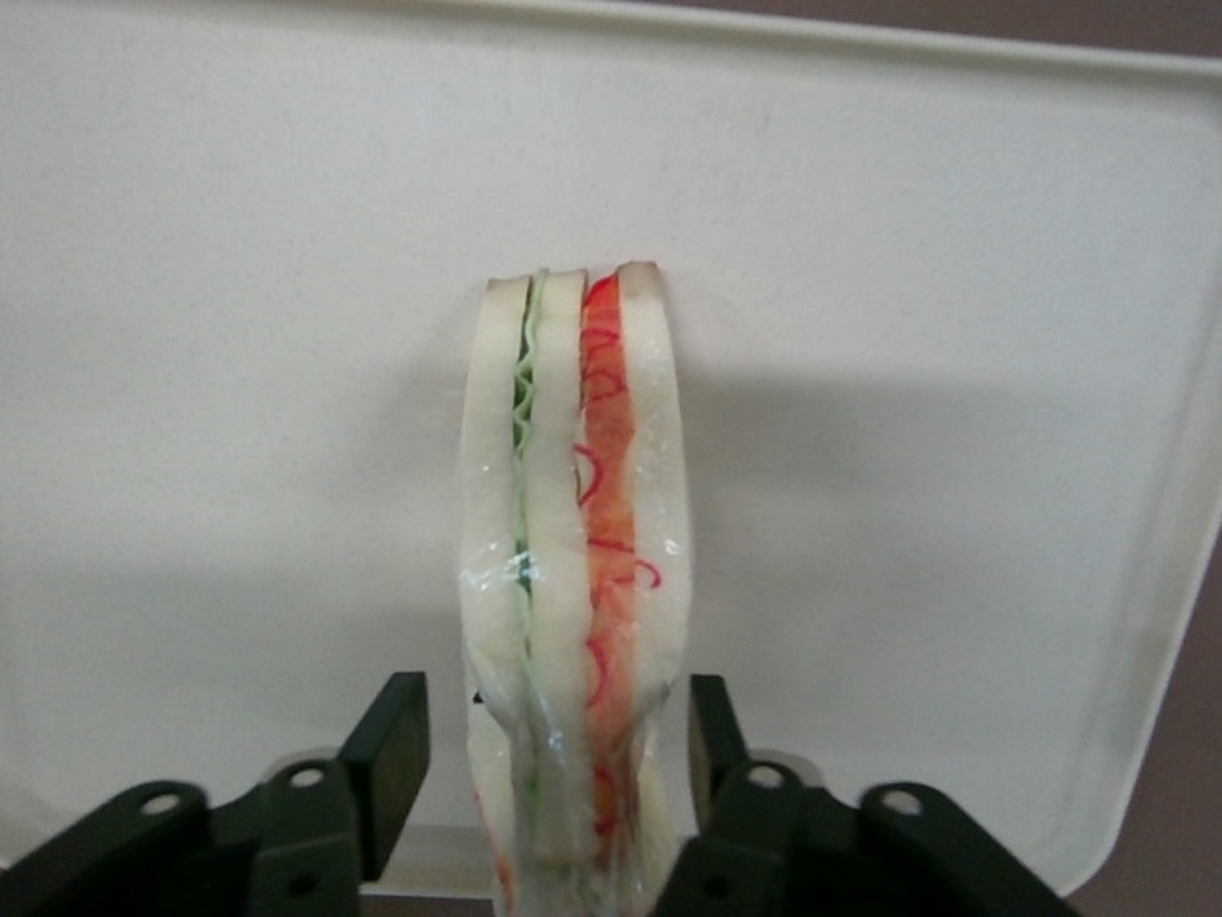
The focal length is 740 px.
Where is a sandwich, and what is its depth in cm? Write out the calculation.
Pixel: (573, 575)
Edge pixels: (459, 589), (692, 589)
Span in pixels = 692 − 459 = 233 px
Actual span ≈ 4.7 cm
Depth = focal length × actual span ÷ span in pixels = 740 × 4.7 ÷ 233 = 14.9 cm
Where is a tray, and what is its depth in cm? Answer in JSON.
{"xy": [231, 289], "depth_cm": 19.8}
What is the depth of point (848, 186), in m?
0.196
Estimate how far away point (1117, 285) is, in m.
0.206
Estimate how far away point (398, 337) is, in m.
0.203
